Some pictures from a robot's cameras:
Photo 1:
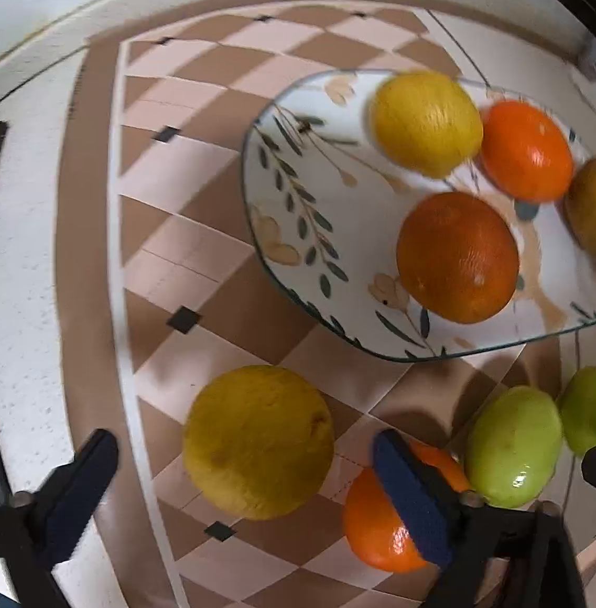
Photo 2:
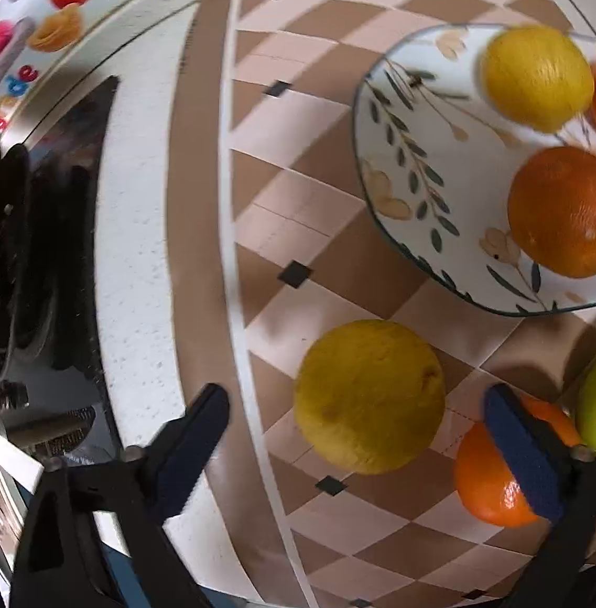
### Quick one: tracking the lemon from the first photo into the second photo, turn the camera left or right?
Right

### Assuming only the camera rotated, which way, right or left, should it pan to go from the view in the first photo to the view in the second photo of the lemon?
Left

